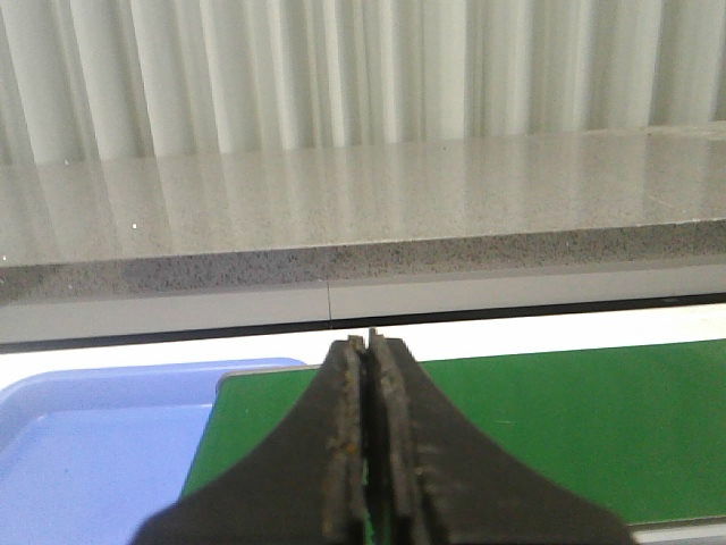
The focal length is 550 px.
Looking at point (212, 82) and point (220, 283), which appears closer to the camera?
point (220, 283)

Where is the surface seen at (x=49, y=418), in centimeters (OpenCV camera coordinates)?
(-26.1, 14.2, 46.6)

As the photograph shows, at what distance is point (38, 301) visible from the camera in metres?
0.569

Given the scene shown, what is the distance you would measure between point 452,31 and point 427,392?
1046 mm

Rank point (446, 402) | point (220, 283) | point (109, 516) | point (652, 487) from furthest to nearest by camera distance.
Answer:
1. point (220, 283)
2. point (109, 516)
3. point (652, 487)
4. point (446, 402)

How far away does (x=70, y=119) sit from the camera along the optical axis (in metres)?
1.071

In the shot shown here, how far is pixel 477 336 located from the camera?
551mm

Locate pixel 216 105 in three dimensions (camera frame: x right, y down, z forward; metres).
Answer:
(-0.281, -0.270, 1.060)

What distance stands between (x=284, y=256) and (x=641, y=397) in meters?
0.341

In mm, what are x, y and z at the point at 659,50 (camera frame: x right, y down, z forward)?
(561, -373, 1065)

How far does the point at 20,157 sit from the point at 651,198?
107.5cm

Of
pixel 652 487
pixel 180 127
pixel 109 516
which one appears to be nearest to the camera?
pixel 652 487

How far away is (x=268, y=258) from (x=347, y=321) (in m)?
0.111

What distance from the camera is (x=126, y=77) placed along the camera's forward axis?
105.7 cm

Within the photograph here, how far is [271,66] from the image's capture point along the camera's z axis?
104.7 cm

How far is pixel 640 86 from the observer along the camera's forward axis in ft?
3.529

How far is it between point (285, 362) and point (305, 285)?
0.120m

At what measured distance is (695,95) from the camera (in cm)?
110.2

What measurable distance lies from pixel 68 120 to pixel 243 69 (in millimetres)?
348

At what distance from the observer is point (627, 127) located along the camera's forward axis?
3.583 ft

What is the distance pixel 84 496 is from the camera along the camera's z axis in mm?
380

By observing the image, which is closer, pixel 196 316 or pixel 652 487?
pixel 652 487

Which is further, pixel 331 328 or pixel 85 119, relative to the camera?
pixel 85 119
